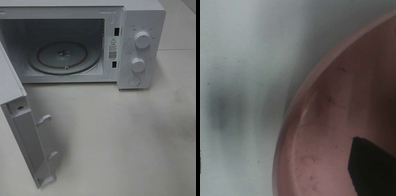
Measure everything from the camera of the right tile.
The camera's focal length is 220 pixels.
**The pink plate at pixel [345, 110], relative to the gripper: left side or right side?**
Right

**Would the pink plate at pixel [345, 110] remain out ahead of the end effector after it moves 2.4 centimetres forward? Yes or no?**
Yes

